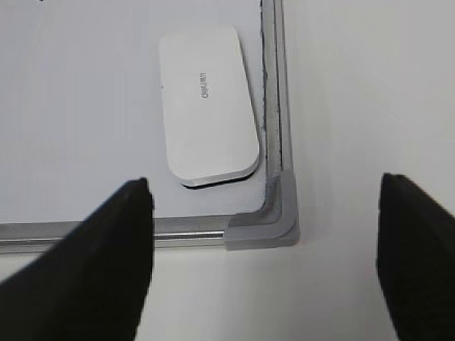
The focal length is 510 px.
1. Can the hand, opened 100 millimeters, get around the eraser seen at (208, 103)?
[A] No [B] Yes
[B] Yes
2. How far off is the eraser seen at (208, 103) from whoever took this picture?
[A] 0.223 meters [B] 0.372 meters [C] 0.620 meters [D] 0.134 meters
[B] 0.372 meters
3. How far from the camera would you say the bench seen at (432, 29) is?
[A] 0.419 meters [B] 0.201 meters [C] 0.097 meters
[A] 0.419 meters
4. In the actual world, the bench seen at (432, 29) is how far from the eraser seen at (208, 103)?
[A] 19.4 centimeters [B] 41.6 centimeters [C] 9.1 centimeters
[A] 19.4 centimeters
